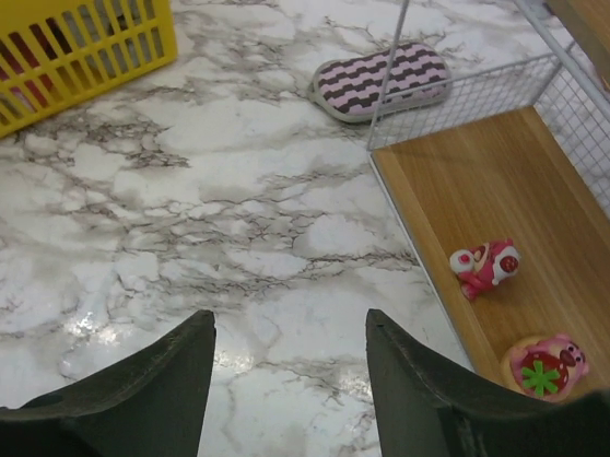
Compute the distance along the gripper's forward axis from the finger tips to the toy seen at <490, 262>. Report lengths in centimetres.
About 14.0 cm, forward only.
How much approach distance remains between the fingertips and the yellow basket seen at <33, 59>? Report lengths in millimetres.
The yellow basket seen at <33, 59> is 326 mm ahead.
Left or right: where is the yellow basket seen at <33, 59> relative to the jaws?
I'd say left.
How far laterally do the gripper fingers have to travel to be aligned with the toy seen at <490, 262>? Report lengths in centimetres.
About 15.4 cm right.
